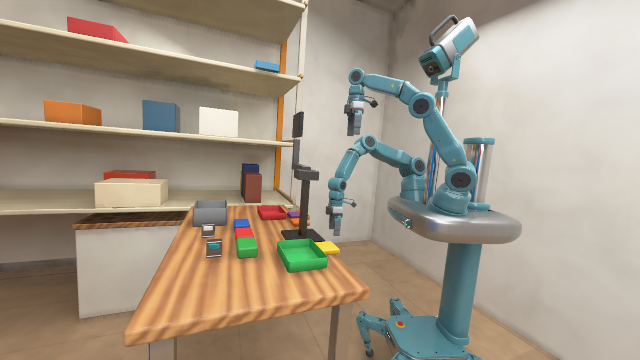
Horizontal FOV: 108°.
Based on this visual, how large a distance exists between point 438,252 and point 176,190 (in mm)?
2514

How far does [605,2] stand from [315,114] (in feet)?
7.324

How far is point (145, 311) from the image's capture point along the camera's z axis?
54.0cm

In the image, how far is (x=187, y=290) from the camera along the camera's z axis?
2.061 feet

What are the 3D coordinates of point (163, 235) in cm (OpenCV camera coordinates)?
(-107.8, 38.2, 162.7)

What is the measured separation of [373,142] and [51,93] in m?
2.351

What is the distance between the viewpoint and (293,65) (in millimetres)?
2635

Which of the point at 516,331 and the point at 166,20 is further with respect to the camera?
the point at 166,20

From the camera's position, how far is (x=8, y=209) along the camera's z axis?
49.68 inches

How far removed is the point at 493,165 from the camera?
1859 mm

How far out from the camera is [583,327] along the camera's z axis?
4.526 feet

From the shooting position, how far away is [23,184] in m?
1.744

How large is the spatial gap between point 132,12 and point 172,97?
2.171ft

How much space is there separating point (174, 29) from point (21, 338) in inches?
90.24

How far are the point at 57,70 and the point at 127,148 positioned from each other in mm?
675

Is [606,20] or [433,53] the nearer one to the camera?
[433,53]

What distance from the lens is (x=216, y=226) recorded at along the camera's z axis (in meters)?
1.142

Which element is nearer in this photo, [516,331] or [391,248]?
[516,331]

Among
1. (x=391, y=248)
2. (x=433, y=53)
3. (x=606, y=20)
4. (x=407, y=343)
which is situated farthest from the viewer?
(x=391, y=248)

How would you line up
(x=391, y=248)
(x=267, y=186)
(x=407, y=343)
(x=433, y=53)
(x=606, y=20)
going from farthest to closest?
(x=391, y=248) > (x=267, y=186) > (x=606, y=20) > (x=407, y=343) > (x=433, y=53)

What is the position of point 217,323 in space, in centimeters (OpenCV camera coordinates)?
(-23.7, 33.2, 54.6)

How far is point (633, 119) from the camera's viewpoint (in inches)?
48.37

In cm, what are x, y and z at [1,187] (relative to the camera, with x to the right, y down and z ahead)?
(-229.7, 5.4, 170.3)
